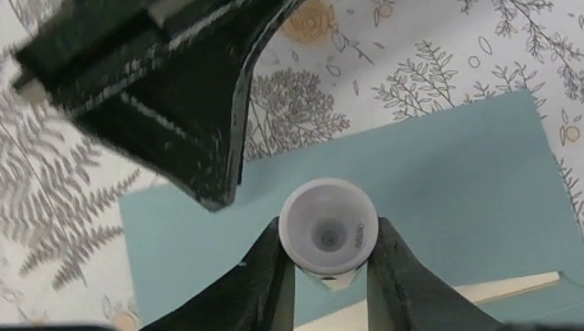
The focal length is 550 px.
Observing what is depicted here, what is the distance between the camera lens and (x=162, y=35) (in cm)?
16.8

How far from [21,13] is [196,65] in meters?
0.181

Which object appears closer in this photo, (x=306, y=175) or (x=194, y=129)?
(x=194, y=129)

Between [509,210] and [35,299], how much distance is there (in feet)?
0.790

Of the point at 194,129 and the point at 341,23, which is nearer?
the point at 194,129

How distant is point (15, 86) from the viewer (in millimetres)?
167

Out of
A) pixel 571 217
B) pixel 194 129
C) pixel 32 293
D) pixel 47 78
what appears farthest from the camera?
pixel 32 293

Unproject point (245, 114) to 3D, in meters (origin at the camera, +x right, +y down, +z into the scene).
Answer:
(-0.017, -0.019, 0.212)

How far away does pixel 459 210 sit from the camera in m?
0.270

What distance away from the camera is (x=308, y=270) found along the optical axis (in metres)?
0.110

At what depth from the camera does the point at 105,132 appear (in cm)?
20.0

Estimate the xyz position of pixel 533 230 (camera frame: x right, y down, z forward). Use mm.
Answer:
(120, 32, 265)

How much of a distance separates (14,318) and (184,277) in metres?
0.087

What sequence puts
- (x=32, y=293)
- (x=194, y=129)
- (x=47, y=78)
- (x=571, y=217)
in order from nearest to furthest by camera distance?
1. (x=47, y=78)
2. (x=194, y=129)
3. (x=571, y=217)
4. (x=32, y=293)

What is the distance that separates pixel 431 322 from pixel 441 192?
204 millimetres

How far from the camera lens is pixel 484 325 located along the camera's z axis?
0.076 metres

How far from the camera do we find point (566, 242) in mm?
262

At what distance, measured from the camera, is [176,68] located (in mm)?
194

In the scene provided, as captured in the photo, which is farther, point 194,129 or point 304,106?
point 304,106

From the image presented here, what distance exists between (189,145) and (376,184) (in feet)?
0.341

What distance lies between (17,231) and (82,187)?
0.130 ft

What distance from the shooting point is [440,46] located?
290 mm

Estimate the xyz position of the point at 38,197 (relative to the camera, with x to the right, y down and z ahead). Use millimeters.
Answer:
(-130, 17, 296)
